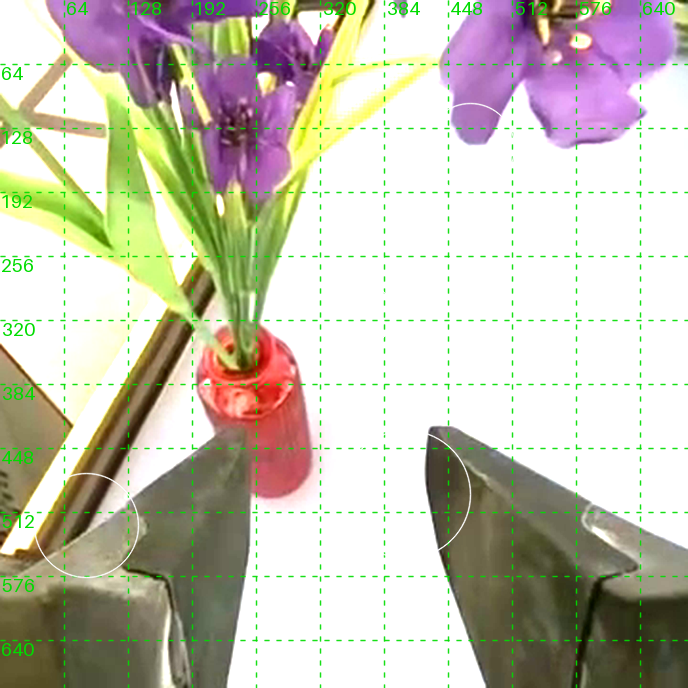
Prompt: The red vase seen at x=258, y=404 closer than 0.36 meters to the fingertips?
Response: Yes.

